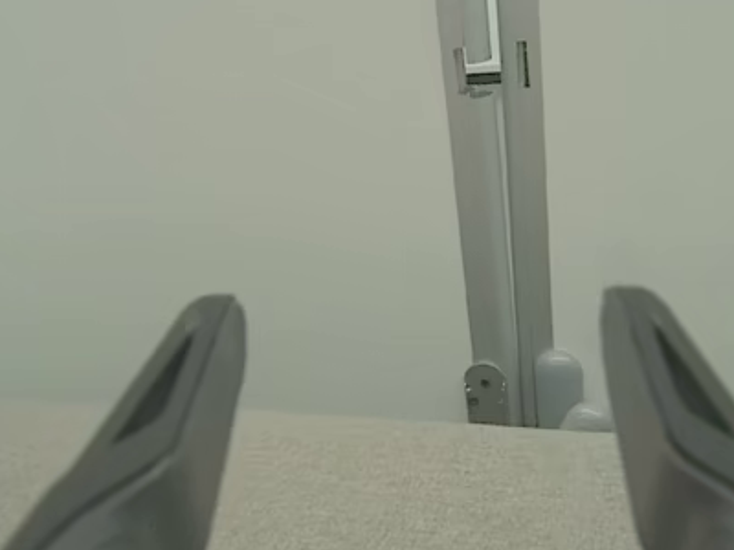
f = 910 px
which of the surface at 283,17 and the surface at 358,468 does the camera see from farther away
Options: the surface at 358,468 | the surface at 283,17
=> the surface at 283,17
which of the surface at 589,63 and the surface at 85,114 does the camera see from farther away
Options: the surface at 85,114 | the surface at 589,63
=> the surface at 85,114
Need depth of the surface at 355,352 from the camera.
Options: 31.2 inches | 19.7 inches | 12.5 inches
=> 31.2 inches
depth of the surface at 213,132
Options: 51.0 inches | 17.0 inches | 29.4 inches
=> 29.4 inches
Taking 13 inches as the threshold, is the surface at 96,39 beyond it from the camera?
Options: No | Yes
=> Yes
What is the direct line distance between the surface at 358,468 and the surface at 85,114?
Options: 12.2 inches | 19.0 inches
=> 19.0 inches
